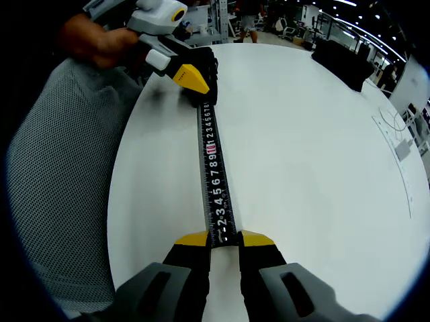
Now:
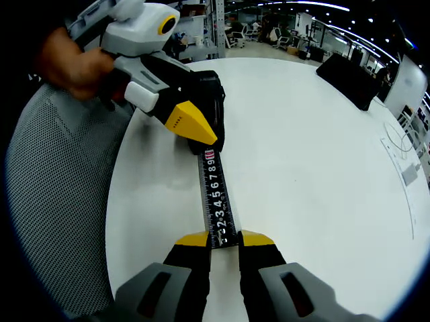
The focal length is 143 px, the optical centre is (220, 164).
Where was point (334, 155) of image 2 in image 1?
[319, 116]
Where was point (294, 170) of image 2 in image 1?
[279, 121]
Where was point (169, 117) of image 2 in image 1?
[176, 73]
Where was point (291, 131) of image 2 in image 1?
[279, 96]
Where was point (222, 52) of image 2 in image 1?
[226, 40]
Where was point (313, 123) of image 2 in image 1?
[300, 92]
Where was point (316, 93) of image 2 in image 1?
[308, 72]
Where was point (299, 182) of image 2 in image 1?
[283, 130]
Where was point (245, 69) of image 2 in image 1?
[244, 52]
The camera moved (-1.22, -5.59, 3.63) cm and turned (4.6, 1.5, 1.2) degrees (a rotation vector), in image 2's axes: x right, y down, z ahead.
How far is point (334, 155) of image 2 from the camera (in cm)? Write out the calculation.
Match in image 1: (319, 116)
Lens distortion: too large to triangulate
Estimated depth ≈ 16.7 cm
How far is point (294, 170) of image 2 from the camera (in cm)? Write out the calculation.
Match in image 1: (279, 121)
Lens distortion: too large to triangulate
Estimated depth ≈ 15.8 cm
